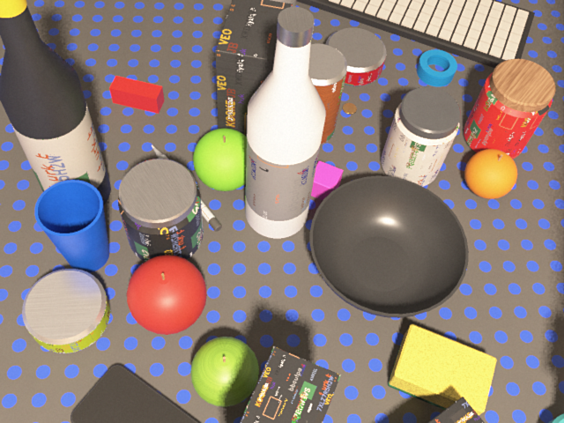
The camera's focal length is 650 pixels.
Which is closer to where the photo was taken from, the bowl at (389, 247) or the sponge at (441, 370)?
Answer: sponge
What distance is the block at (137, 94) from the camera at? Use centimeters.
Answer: 82.8
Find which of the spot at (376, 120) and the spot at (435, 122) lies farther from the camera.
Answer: spot at (376, 120)
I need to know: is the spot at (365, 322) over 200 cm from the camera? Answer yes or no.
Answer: no
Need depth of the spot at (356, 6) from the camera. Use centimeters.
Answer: 95.7
